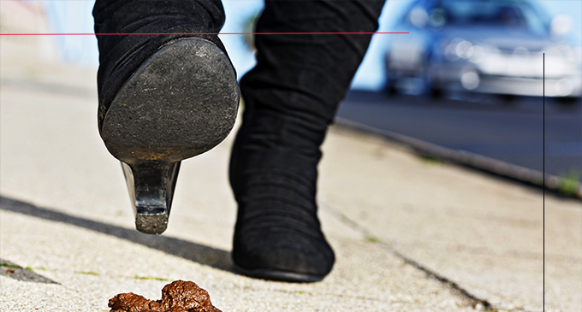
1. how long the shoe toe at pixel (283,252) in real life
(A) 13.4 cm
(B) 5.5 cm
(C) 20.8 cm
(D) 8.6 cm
D
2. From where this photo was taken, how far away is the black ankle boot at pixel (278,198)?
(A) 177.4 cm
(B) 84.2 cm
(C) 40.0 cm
B
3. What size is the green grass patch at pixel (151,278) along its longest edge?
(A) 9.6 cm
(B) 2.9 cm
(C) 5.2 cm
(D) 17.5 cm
B
